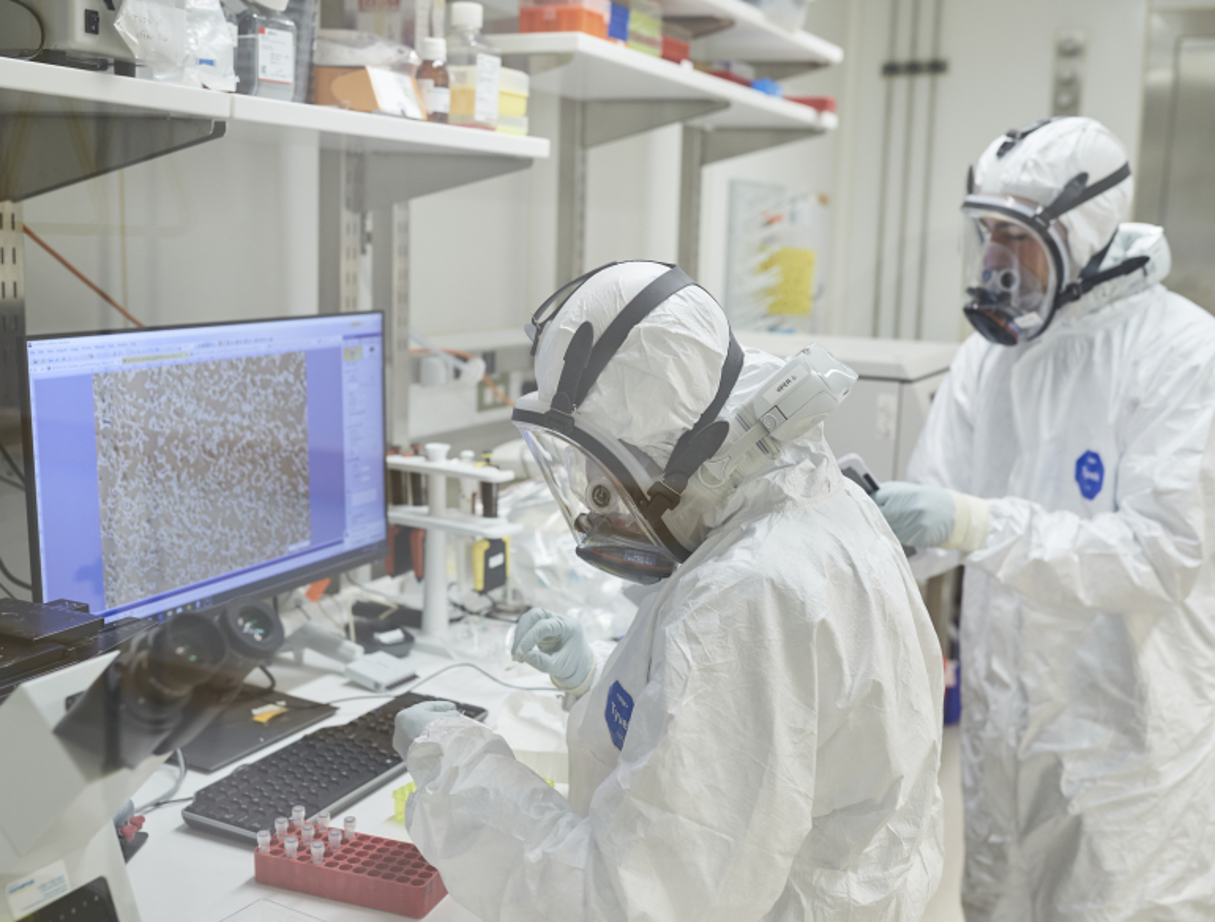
Estimate the distance between the camera and the computer monitor. [metres]
2.09 meters, roughly.
Estimate the distance between the camera and the respirator mask lens at <598, 510>. [metres]
1.75 meters, roughly.
Estimate the distance between the camera and the black keyboard. [metres]
1.96 meters, roughly.
Estimate the distance between the camera and the spot at <715, 457>. [metres]
1.66 meters, roughly.
Estimate the distance between the camera and the blue nitrile glove at <934, 517>. [metres]
2.34 meters, roughly.
Estimate the distance between the camera and the spot at <761, 10>. [metres]
3.01 meters, roughly.
Which is closest to the camera between the spot at <859, 412> and the spot at <306, 218>?
The spot at <306, 218>, by the look of it.
Please compute the straight-line distance between the computer monitor at <204, 461> and the spot at <715, 457>. [metres]
About 0.76 meters apart.
